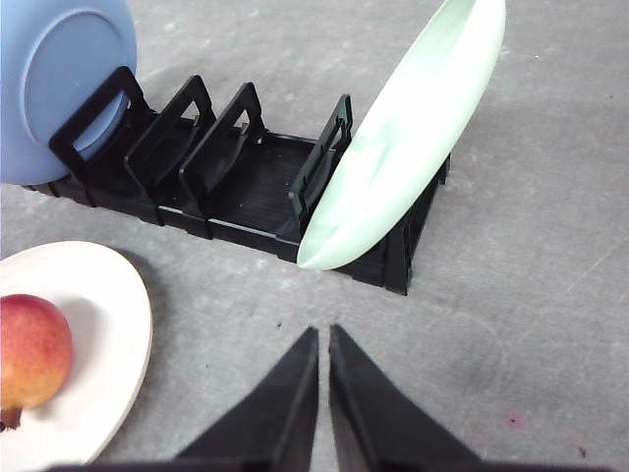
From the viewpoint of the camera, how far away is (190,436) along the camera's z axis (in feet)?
0.922

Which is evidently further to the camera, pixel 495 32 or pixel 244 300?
pixel 244 300

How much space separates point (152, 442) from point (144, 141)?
0.218 meters

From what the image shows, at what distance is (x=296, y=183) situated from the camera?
0.287m

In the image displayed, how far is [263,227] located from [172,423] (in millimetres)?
153

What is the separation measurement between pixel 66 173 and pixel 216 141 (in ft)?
0.521

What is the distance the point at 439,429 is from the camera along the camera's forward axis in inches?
2.99

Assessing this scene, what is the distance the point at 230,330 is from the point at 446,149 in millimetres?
200

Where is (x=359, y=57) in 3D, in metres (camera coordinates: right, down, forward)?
(0.038, -0.188, 0.474)

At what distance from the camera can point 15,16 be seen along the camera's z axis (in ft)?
0.927

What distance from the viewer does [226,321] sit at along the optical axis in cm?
32.1

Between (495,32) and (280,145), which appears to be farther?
(280,145)

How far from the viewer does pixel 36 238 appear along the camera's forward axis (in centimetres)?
40.3

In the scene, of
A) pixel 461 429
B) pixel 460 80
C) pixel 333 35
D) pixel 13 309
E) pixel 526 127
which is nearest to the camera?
pixel 460 80

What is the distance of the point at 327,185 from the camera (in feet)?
1.121

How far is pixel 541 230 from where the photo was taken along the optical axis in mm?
318

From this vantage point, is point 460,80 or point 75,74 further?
point 75,74

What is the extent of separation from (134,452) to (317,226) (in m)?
0.185

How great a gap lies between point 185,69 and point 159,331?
327mm

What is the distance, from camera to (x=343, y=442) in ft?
0.318

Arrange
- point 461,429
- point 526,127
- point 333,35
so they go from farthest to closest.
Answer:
1. point 333,35
2. point 526,127
3. point 461,429

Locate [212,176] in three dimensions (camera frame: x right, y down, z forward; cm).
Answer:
(-9.3, -4.9, 37.4)

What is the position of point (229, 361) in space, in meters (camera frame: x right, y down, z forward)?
(-0.064, 0.086, 0.304)
